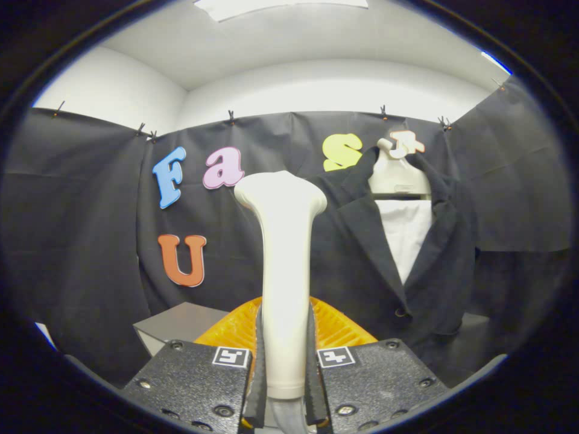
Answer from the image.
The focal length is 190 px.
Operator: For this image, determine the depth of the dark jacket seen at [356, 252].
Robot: About 0.273 metres.
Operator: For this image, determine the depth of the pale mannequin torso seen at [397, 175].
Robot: About 0.310 metres.
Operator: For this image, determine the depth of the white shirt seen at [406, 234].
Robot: About 0.280 metres.
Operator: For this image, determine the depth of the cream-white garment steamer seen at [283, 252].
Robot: About 0.120 metres.
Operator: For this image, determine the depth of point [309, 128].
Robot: About 0.791 metres.
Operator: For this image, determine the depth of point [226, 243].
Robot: About 0.772 metres.
